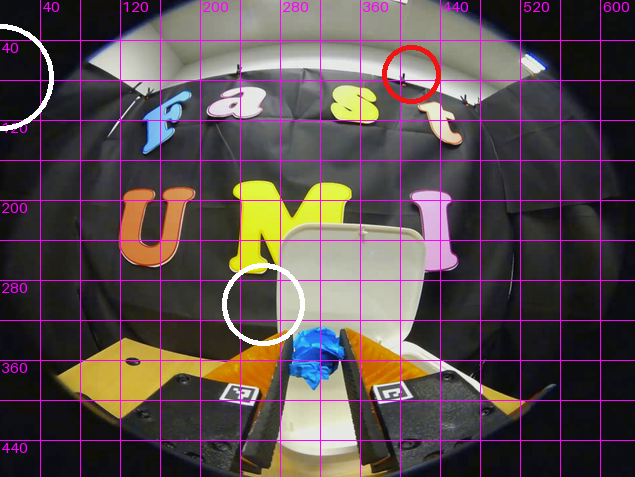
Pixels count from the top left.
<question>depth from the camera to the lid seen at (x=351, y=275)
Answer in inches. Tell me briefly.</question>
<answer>Approximately 8.8 inches.</answer>
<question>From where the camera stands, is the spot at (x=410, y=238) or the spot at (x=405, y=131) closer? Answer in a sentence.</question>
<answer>The closer one is the spot at (x=410, y=238).</answer>
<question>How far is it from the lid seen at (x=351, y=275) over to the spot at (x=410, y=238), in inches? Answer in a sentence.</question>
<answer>I'd say 3.3 inches.</answer>
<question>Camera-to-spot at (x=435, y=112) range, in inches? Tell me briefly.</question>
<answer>Roughly 25.7 inches.</answer>
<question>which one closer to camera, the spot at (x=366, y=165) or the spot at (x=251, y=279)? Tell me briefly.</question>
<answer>The spot at (x=251, y=279), I think.</answer>
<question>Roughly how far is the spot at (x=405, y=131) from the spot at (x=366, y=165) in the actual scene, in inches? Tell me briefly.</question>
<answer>Around 10.5 inches.</answer>
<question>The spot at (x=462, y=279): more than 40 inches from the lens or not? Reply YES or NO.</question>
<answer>NO</answer>
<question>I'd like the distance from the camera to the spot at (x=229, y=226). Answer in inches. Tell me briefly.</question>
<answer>20.9 inches from the camera.</answer>
